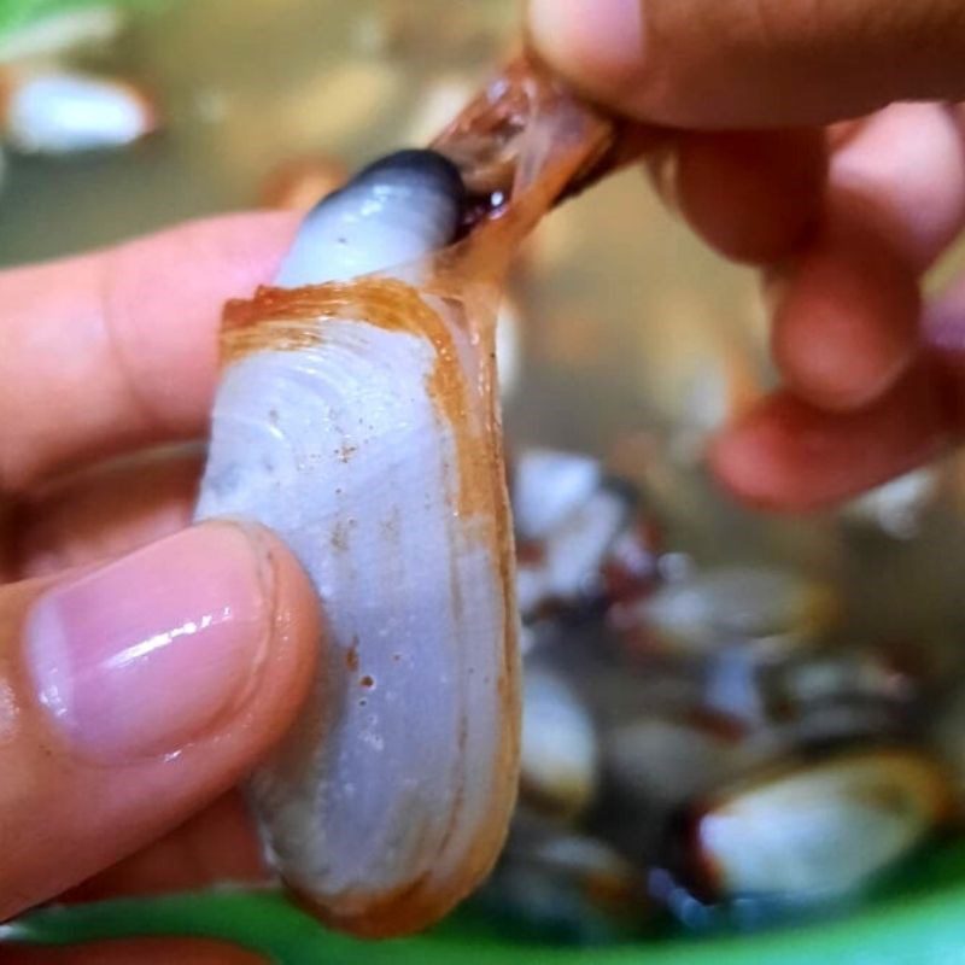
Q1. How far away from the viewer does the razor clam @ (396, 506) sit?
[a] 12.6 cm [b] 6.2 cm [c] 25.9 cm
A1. a

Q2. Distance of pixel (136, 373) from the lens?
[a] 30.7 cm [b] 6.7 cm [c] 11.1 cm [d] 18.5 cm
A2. d

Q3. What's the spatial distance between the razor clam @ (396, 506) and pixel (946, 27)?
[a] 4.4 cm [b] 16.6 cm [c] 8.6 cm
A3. a

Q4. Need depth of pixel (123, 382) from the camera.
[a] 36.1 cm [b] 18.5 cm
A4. b

